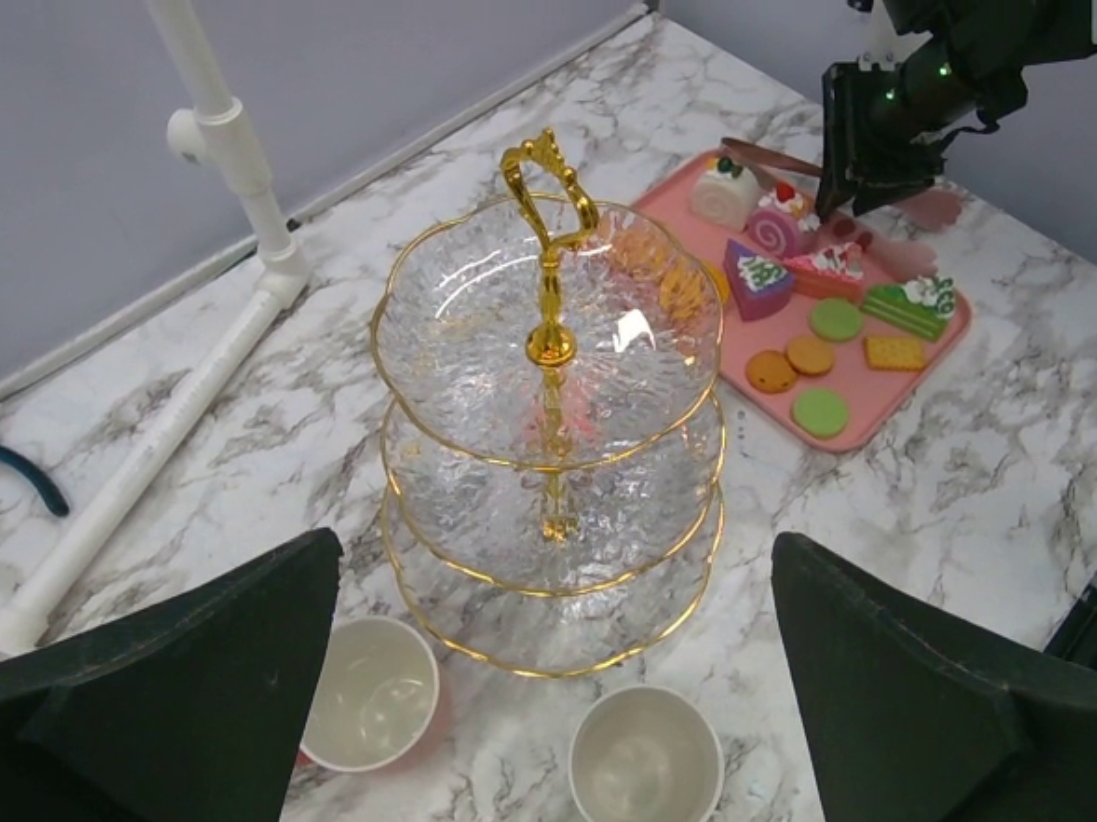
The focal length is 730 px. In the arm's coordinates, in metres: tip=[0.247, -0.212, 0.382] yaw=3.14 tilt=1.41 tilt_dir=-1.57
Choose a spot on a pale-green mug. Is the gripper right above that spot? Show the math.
Pale-green mug: pixel (645, 755)
Going straight down, the gripper lands at: (569, 756)
Error right in the picture ~ 0.048 m
Error up in the picture ~ 0.014 m
Picture right, in the arm's axes = (cos(yaw), sin(yaw)) = (cos(3.14), sin(3.14)) = (-1.000, 0.002)
Picture up, in the arm's axes = (-sin(yaw), cos(yaw)) = (-0.002, -1.000)
Move = error right * picture right + error up * picture up = 0.048 * (-1.000, 0.002) + 0.014 * (-0.002, -1.000) = (-0.048, -0.014) m
Target = tip + move = (0.247, -0.212) + (-0.048, -0.014) = (0.199, -0.226) m
Length of the move = sqrt((-0.048)**2 + (-0.014)**2) = 0.050 m
Lined up (within 0.02 m)? 0.050 >= 0.02, so no
